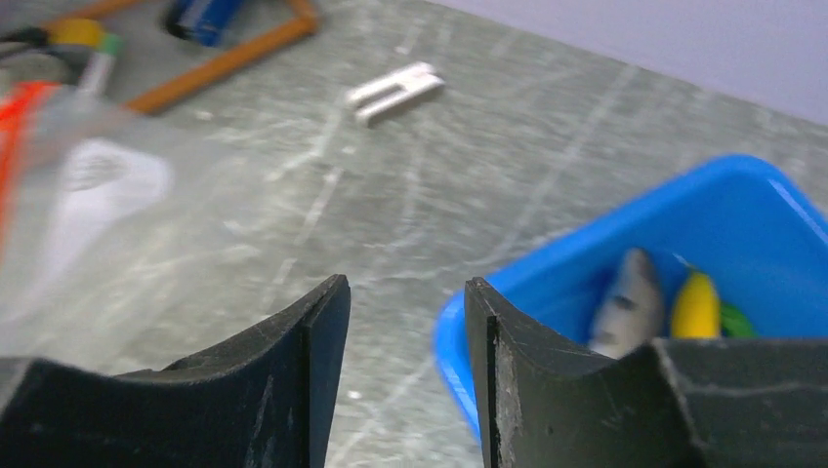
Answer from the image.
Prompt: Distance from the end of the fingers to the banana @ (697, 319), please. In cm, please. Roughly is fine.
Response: 35 cm.

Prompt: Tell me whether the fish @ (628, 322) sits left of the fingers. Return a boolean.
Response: False

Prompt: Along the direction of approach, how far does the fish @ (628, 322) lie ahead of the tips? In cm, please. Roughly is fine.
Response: 10 cm.

